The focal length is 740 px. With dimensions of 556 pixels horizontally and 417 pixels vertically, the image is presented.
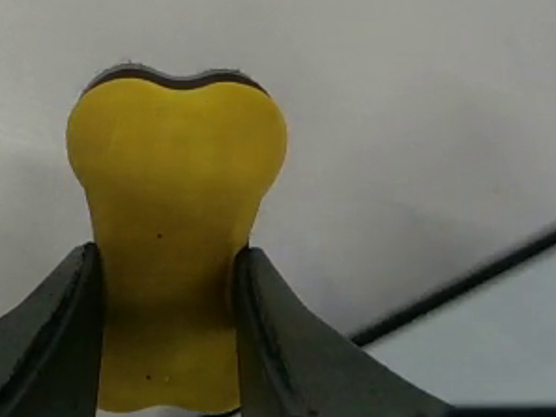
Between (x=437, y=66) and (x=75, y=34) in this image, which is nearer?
(x=75, y=34)

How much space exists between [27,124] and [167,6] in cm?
8.1

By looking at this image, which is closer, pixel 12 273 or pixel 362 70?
pixel 12 273

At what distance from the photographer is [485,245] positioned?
1.280ft

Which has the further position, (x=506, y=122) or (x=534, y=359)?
(x=506, y=122)

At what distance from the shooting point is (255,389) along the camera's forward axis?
0.300 feet

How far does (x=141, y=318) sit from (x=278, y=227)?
0.634 feet

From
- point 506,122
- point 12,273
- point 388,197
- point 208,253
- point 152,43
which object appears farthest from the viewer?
point 506,122

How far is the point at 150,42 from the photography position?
311 millimetres

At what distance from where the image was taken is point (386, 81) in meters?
0.36

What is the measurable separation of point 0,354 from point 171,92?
6.0cm

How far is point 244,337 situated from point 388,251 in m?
0.26

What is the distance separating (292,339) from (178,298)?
5.1 cm

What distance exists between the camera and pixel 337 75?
0.35 m

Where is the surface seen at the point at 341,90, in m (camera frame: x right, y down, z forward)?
(0.030, -0.056, 0.354)

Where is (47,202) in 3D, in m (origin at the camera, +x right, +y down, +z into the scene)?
(-0.093, -0.002, 0.290)

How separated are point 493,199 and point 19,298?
0.794ft

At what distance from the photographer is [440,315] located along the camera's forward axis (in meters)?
0.26

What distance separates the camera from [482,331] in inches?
10.17

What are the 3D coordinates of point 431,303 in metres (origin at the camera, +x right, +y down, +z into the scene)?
(0.052, 0.032, 0.259)

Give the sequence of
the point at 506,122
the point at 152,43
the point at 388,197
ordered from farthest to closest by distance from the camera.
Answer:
the point at 506,122
the point at 388,197
the point at 152,43

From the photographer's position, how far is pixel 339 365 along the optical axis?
89 mm

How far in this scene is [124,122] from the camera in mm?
130
